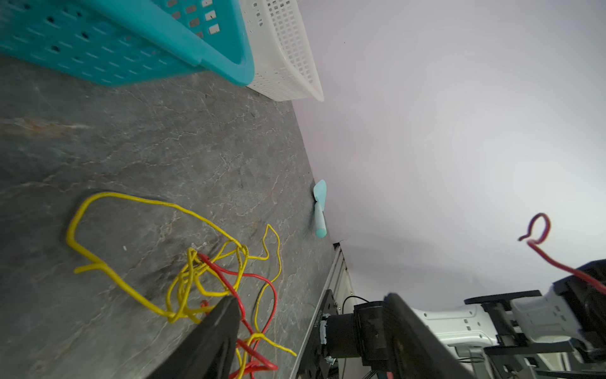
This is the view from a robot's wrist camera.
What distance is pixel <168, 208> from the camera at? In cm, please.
18.5

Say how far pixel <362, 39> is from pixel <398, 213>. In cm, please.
48.4

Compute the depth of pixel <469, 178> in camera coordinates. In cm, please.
58.0

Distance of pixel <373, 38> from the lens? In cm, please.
60.0

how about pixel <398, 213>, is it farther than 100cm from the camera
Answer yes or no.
no

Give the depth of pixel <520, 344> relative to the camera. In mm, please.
365

